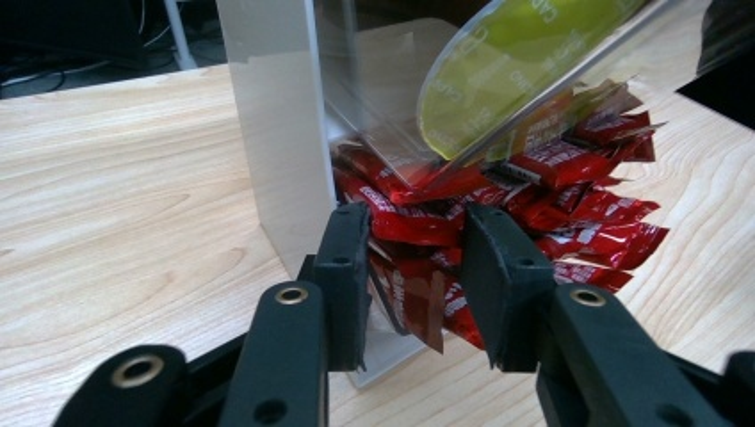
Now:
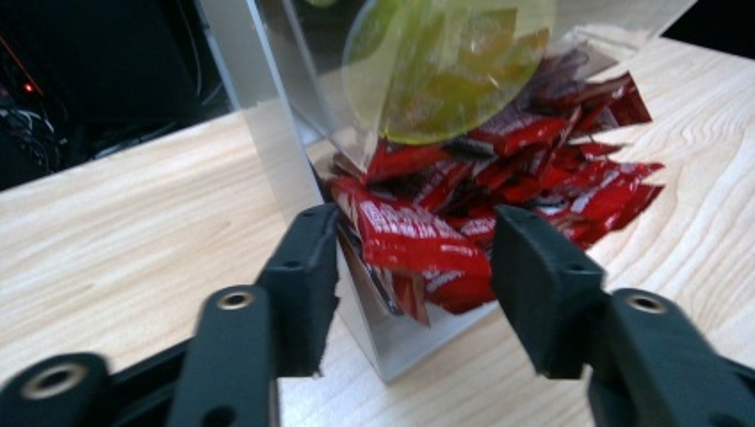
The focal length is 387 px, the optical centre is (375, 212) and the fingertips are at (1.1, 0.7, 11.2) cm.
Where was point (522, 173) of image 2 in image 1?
[551, 203]
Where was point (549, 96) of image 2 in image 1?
[588, 129]
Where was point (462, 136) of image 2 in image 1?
[505, 159]
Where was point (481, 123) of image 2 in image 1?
[526, 149]
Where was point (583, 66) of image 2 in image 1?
[620, 103]
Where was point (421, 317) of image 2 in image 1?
[432, 340]
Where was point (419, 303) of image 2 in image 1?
[432, 326]
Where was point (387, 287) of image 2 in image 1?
[393, 305]
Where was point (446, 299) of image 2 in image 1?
[465, 328]
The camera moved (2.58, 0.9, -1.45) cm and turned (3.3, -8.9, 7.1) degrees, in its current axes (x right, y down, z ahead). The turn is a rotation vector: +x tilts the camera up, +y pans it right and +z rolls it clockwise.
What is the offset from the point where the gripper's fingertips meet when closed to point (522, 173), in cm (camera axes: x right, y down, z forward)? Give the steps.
In image 1: (551, 203)
Lens distortion: small
Corrected for the turn = (551, 203) rotated by (-3.3, 8.9, -7.1) degrees = (628, 198)
Parallax in x = 628 - 522 = 106 px
Pixels from centre = 628 - 375 = 253 px
Depth = (focal length · move right - pixels from centre · move ahead) / parallax = (387 · 2.58 - 253 · (-1.45)) / 106 = (998.46 - (-366.85)) / 106 = 1365.31 / 106 = 12.9 cm
Right of the camera = (x - centre x) · depth / focal length = (522 - 375) · 12.9 / 387 = 4.9 cm
Down from the camera = (y - centre y) · depth / focal length = (173 - 212) · 12.9 / 387 = -1.3 cm
From the fingertips = (right, down, depth) - fingertips = (4.9, -1.3, 12.9) - (1.1, 0.7, 11.2) = (3.8, -2.0, 1.7) cm
Would closing now pinch that exact spot? no
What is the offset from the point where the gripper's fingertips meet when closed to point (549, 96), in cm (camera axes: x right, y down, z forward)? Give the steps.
In image 1: (588, 129)
Lens distortion: small
Corrected for the turn = (588, 129) rotated by (-3.3, 8.9, -7.1) degrees = (658, 113)
Parallax in x = 658 - 549 = 109 px
Pixels from centre = 658 - 375 = 283 px
Depth = (focal length · move right - pixels from centre · move ahead) / parallax = (387 · 2.58 - 283 · (-1.45)) / 109 = (998.46 - (-410.35)) / 109 = 1408.81 / 109 = 12.9 cm
Right of the camera = (x - centre x) · depth / focal length = (549 - 375) · 12.9 / 387 = 5.8 cm
Down from the camera = (y - centre y) · depth / focal length = (96 - 212) · 12.9 / 387 = -3.9 cm
From the fingertips = (right, down, depth) - fingertips = (5.8, -3.9, 12.9) - (1.1, 0.7, 11.2) = (4.7, -4.6, 1.7) cm
Would closing now pinch that exact spot? no
